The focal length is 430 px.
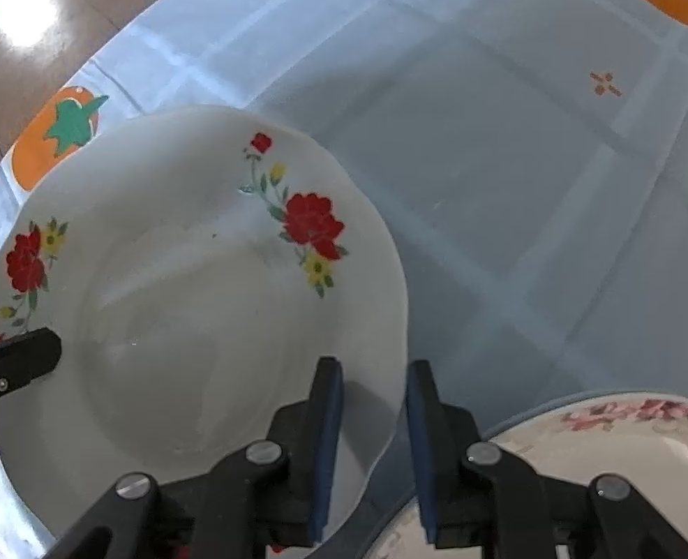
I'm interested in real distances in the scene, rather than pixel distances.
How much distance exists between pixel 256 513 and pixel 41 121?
0.30m

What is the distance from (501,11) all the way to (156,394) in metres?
0.27

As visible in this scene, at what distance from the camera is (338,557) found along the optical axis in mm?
144

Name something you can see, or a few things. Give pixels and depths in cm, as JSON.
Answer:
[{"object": "pink-flowered plate", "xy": [672, 474], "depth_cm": 11.3}]

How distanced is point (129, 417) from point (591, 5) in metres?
0.34

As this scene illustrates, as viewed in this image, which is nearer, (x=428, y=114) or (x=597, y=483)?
(x=597, y=483)

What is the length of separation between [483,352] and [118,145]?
17.0cm

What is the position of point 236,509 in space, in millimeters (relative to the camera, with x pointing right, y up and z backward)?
(-19, -40, -65)

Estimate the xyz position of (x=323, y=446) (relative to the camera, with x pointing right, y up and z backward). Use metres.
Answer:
(-0.005, -0.036, -0.087)

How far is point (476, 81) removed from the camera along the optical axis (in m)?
0.19

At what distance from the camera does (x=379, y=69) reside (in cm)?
19.8

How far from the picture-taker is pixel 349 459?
0.12 m

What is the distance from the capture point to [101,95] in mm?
226

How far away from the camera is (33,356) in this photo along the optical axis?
0.14 meters

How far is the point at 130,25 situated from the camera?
244mm

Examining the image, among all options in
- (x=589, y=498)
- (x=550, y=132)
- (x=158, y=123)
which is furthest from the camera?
(x=550, y=132)

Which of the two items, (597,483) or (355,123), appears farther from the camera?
(355,123)

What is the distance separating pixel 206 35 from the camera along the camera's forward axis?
0.23m
